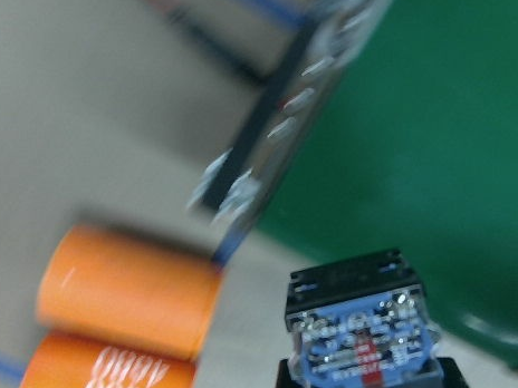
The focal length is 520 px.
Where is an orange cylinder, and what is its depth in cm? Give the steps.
Position in the image: (117, 288)
Edge pixels: (46, 270), (213, 312)
Size in pixels = √((213 − 46)² + (312 − 270)²) = 172 px
Real size ≈ 8.6 cm
Distance = focal length × real size ÷ size in pixels = 520 × 8.6 ÷ 172 = 26.0 cm
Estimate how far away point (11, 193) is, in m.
0.273
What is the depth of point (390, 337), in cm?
12.5
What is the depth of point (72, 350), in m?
0.266
